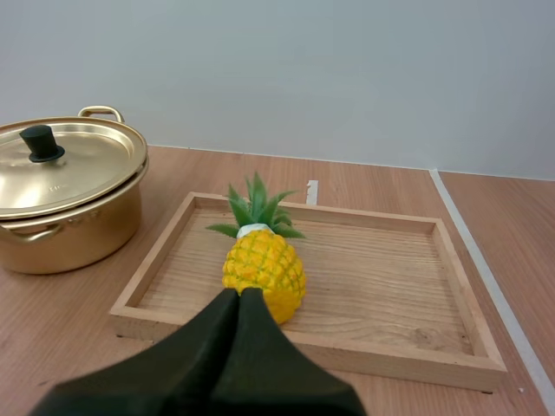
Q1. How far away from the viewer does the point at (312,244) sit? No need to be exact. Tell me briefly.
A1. It's about 32 cm away.

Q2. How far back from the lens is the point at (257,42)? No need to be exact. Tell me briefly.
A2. 40 cm or so.

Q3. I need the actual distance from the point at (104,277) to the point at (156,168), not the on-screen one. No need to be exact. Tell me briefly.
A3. Around 20 cm, point to point.

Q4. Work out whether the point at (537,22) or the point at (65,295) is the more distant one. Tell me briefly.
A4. the point at (537,22)

